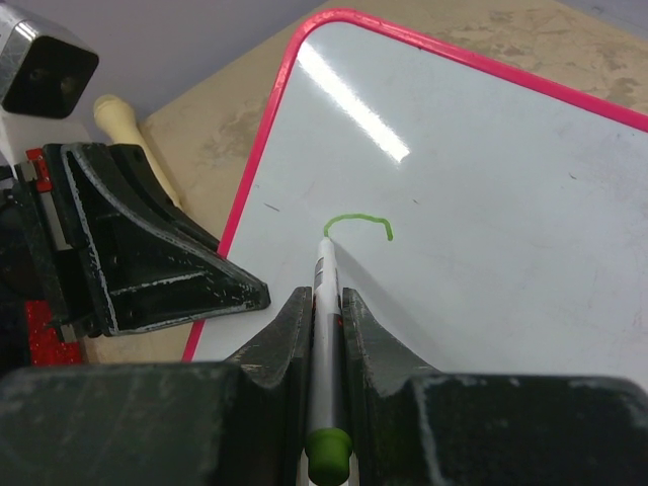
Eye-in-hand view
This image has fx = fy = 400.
Depth to point column 79, row 108, please. (Unit: millimeters) Number only. -> 527
Find the depth of point column 22, row 113. (Unit: millimeters) Number only. -> 190
Estimate depth: point column 485, row 133. (Unit: millimeters) Number only. -> 173
How far is point column 190, row 54 from point column 485, row 133 (millimeters)? Number only. -> 516
Quick one: depth of point column 470, row 168 (millimeters)? Number only. -> 178
Between point column 470, row 168 and point column 22, row 113, what's the distance (millimeters)? Number only. -> 214
Is point column 81, row 175 nearer to the camera than point column 190, row 54, or the other way round? -> point column 81, row 175
